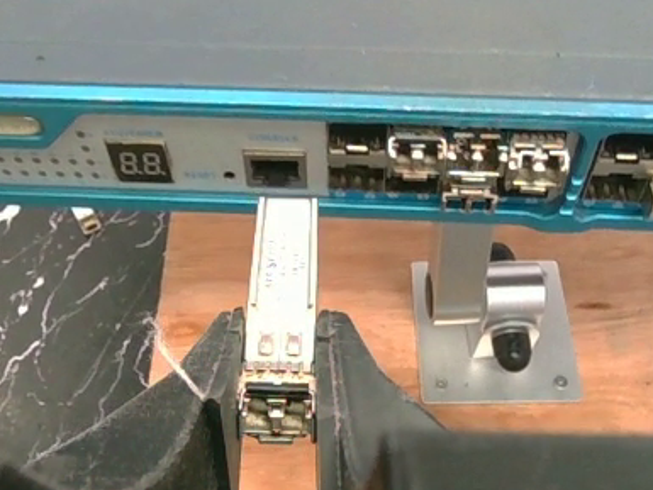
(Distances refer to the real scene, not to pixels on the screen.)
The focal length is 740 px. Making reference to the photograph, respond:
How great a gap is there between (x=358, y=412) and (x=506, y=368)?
35.5cm

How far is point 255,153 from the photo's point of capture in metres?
0.185

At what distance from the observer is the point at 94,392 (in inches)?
18.55

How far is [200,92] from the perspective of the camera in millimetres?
172

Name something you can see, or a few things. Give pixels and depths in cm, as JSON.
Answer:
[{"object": "plug", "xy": [284, 275], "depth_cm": 14.2}, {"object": "small metal bracket", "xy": [494, 322], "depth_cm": 42.5}, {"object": "single socket", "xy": [275, 167], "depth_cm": 19.0}, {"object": "socket rows", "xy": [450, 158], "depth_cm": 17.5}]

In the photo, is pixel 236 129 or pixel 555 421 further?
pixel 555 421

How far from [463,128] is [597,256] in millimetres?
368

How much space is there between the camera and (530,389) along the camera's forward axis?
457 millimetres

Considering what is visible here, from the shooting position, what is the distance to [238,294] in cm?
49.3

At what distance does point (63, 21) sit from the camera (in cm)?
19.1

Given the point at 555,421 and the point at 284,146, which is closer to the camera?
the point at 284,146

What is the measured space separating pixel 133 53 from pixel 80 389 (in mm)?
342

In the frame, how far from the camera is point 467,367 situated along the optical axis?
46.4 centimetres

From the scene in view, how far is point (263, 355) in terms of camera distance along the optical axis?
0.128 metres

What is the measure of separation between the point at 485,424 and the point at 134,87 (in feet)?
1.118

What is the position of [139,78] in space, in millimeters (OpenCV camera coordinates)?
(-45, -40, 176)

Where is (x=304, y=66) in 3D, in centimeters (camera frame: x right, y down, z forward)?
(-0.5, -4.3, 17.8)
